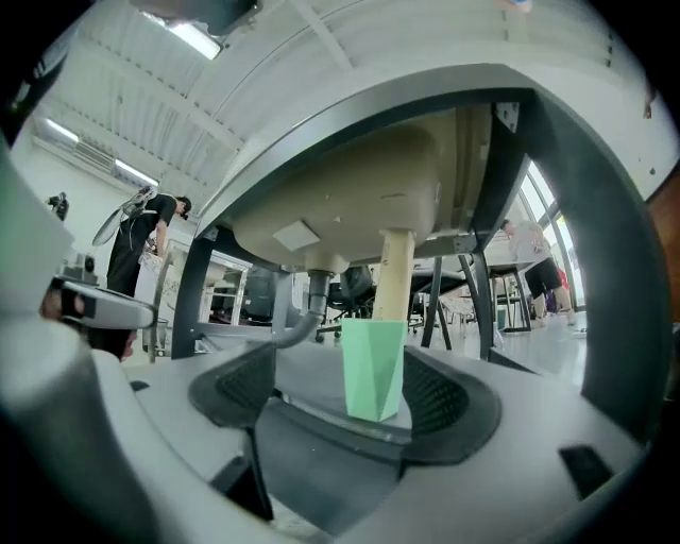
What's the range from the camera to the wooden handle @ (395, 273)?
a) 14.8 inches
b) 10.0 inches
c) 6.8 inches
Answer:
c
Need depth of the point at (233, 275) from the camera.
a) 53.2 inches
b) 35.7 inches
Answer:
b
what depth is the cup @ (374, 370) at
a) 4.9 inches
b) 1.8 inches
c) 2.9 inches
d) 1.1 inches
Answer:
a
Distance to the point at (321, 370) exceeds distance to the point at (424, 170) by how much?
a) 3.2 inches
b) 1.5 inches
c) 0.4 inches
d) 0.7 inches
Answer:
a
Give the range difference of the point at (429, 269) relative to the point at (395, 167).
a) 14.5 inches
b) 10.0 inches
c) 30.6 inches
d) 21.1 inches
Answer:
d
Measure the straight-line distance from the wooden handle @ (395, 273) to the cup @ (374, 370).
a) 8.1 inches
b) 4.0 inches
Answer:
b
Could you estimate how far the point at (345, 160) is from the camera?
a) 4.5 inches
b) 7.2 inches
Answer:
b
